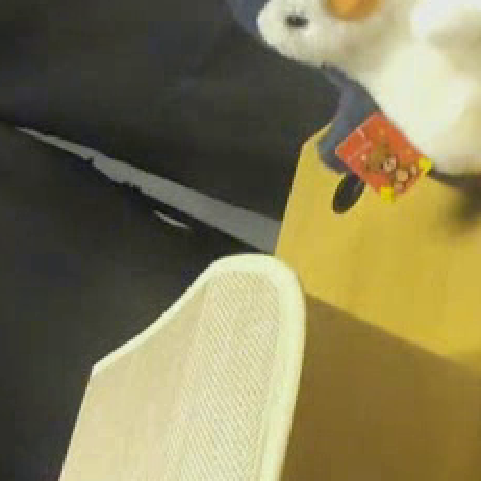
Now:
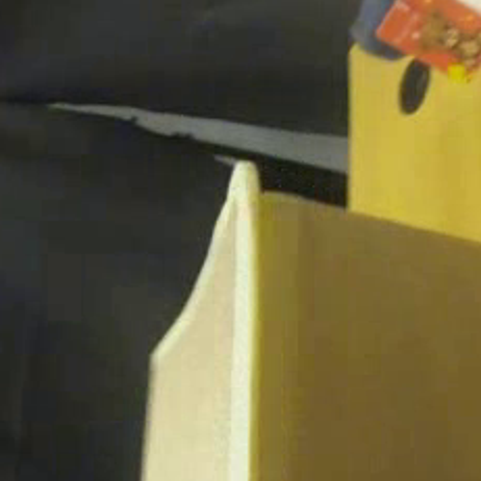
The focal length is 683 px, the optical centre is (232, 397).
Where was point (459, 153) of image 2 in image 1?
[368, 254]
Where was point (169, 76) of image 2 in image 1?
[138, 128]
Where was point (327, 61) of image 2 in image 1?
[276, 151]
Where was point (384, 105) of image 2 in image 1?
[318, 204]
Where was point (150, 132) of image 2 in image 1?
[103, 175]
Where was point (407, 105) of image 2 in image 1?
[337, 207]
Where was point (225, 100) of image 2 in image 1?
[176, 163]
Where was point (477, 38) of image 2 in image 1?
[410, 169]
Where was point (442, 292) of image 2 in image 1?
[327, 350]
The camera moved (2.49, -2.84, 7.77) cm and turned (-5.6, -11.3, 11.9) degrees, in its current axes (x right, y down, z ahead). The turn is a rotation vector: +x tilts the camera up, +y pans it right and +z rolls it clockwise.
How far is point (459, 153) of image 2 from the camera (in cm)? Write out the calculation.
Match in image 1: (368, 254)
Lens distortion: too large to triangulate
Estimated depth ≈ 41.9 cm
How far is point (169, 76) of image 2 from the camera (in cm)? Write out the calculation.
Match in image 1: (138, 128)
Lens distortion: too large to triangulate
Estimated depth ≈ 81.6 cm
